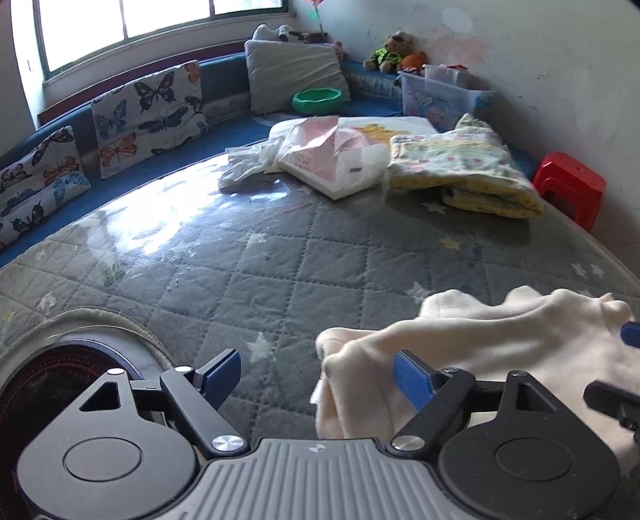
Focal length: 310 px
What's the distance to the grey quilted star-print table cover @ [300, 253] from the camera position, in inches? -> Around 11 in
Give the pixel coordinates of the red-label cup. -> Red-label cup not found
